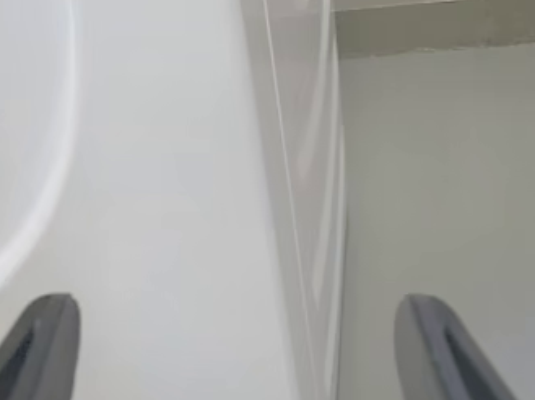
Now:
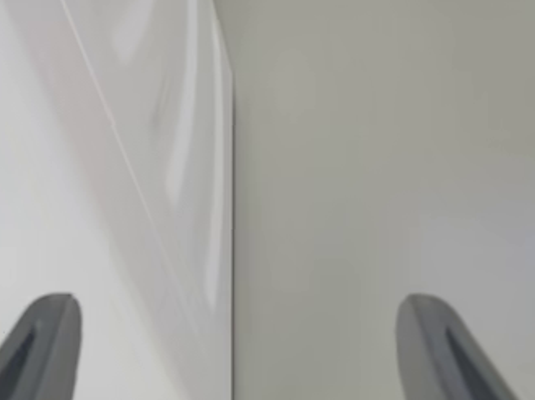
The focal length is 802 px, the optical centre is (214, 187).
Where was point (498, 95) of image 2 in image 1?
out of view
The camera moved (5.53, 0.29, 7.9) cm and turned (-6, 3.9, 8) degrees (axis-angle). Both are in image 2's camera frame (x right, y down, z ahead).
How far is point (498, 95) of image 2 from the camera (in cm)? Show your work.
In image 1: out of view, so can't triangulate
Depth: about 63.8 cm
